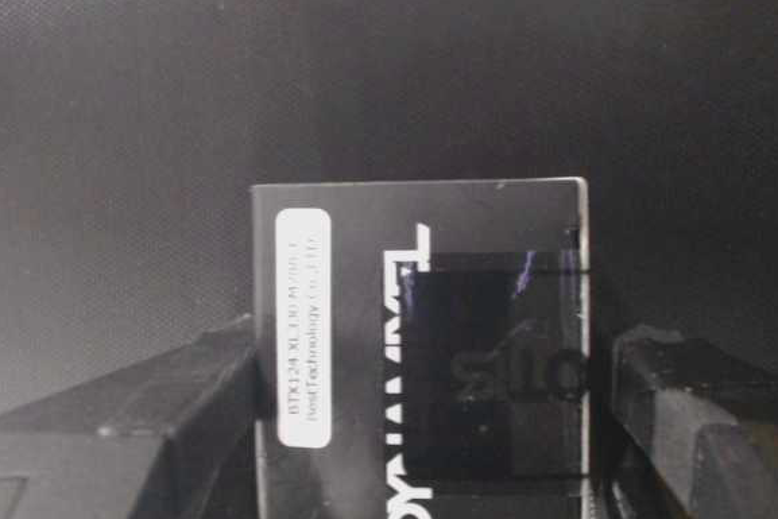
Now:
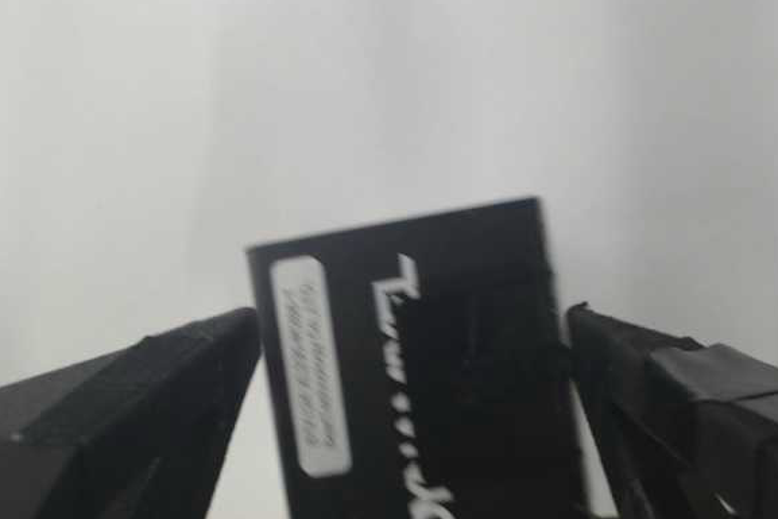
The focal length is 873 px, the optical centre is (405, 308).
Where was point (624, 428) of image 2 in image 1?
on the gripper
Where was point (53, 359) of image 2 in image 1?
out of view
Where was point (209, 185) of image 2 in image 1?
out of view
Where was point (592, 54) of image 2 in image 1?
out of view
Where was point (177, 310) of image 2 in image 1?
out of view
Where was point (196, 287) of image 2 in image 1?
out of view
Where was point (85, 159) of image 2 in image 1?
out of view
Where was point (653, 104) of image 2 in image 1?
out of view
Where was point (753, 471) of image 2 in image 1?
on the gripper
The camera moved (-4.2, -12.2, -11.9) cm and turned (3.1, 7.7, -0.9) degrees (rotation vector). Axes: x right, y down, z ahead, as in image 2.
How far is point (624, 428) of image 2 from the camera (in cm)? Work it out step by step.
In image 1: it moves with the camera, so can't triangulate
Depth by eye ≈ 13.8 cm
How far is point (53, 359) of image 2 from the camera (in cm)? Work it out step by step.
In image 1: out of view, so can't triangulate
Depth by eye ≈ 21.1 cm
